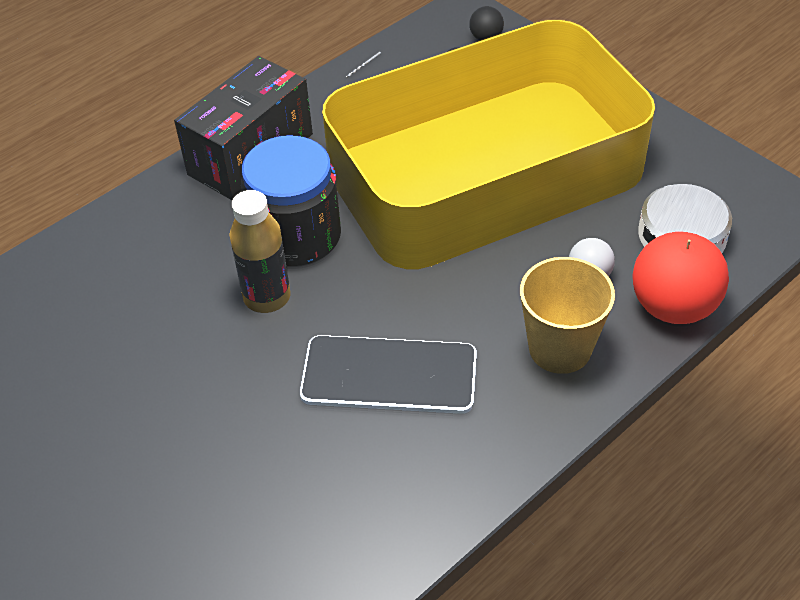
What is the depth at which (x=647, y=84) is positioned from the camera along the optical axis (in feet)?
7.927

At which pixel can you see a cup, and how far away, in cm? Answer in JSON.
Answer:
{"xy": [565, 304], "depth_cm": 101.7}

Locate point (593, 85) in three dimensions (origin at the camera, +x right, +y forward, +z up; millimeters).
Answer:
(207, 1207, 229)

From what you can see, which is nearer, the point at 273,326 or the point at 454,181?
the point at 273,326

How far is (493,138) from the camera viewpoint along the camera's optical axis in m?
1.199

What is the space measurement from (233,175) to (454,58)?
0.852 ft

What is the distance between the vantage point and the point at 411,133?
120.9cm

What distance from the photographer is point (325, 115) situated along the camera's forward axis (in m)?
1.108

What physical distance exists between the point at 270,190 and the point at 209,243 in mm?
126

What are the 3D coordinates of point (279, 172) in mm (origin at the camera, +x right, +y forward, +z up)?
(-111, 1039, 117)

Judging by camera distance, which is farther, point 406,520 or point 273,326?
point 273,326

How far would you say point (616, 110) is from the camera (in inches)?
46.50

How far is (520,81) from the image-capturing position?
4.072 feet

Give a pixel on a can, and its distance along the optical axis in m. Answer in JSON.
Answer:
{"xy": [685, 214], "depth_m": 1.075}

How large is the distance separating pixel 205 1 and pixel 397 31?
4.787 ft

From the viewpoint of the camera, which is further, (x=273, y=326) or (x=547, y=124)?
(x=547, y=124)

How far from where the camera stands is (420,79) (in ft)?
3.846

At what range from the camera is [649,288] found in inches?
39.20

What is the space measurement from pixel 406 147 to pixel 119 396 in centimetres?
40.5
